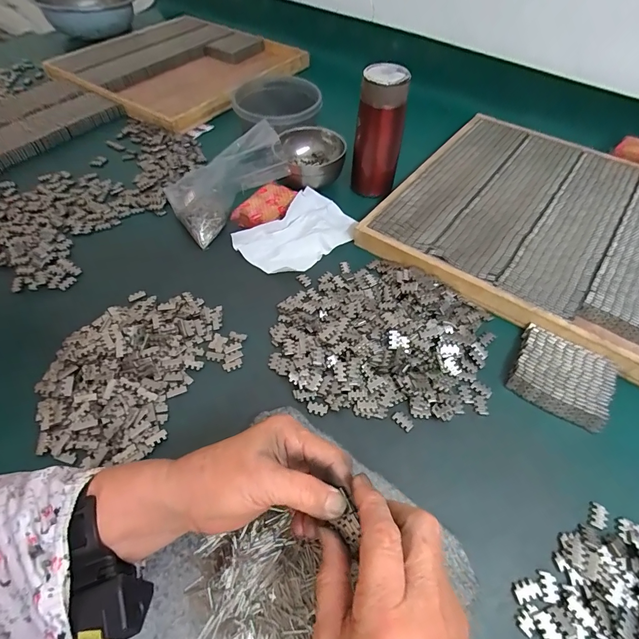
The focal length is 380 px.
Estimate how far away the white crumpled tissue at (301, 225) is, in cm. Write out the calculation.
Endpoints: (250, 264), (339, 208)
Real size: about 14.0 cm
Size in pixels = sqrt((339 - 250)^2 + (264 - 208)^2) = 105 px
Depth = focal length * real size / size in pixels = 380 * 14.0 / 105 = 50.7 cm
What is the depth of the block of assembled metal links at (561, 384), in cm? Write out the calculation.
Endpoints: (517, 356), (612, 400)
Real size: about 10.7 cm
Size in pixels = sqrt((612 - 517)^2 + (400 - 356)^2) = 105 px
Depth = focal length * real size / size in pixels = 380 * 10.7 / 105 = 38.7 cm
